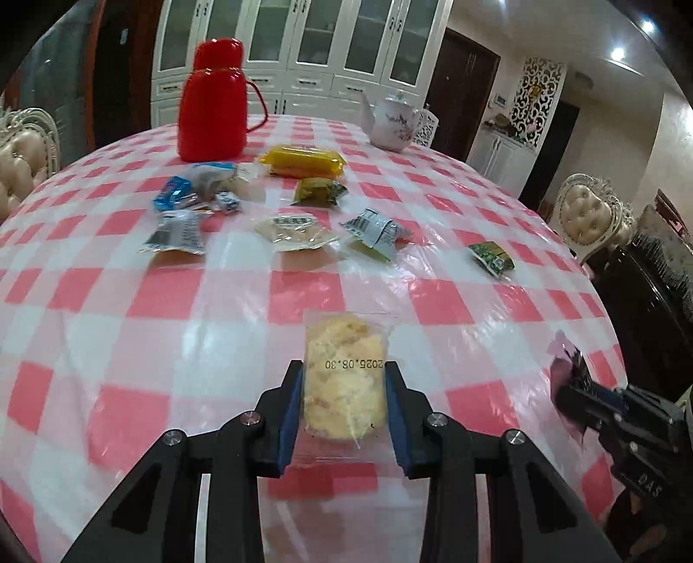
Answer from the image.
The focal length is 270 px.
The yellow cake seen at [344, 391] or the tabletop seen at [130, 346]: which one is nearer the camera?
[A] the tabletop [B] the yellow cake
[B]
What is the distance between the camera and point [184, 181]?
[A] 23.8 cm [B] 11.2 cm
[A]
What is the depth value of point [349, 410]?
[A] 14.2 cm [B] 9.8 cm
[B]
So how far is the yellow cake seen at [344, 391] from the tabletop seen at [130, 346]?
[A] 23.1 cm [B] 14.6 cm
[B]
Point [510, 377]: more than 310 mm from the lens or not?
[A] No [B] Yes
[A]
